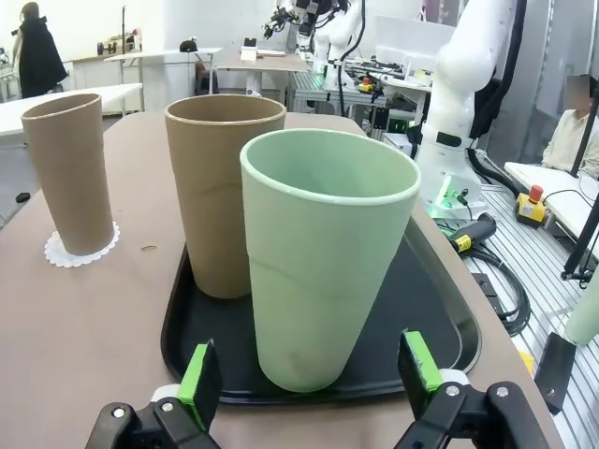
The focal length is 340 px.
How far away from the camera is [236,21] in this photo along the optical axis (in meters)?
4.41

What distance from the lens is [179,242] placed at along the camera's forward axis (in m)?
0.35

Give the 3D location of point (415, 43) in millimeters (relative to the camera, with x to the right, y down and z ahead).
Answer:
(769, -1230, 1951)

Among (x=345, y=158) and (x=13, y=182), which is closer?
(x=345, y=158)

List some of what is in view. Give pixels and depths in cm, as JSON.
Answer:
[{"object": "mint cup", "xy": [328, 253], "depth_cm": 13.7}]

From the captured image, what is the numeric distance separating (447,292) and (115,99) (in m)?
1.17

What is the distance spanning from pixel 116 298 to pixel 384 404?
0.791 feet

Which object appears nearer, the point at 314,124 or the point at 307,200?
the point at 307,200

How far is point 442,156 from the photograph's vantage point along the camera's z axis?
72.2 centimetres

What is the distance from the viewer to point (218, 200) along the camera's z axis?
8.77 inches

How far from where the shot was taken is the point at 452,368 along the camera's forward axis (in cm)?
23.9

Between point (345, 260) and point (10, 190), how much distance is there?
72.32 inches

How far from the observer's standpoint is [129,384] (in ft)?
0.67

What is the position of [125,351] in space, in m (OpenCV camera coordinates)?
(-0.135, 0.096, 0.228)

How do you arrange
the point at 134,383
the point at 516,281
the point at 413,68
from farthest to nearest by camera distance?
the point at 413,68
the point at 516,281
the point at 134,383

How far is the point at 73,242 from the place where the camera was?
299mm

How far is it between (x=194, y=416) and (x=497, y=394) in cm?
9.3

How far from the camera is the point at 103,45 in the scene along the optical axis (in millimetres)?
3349
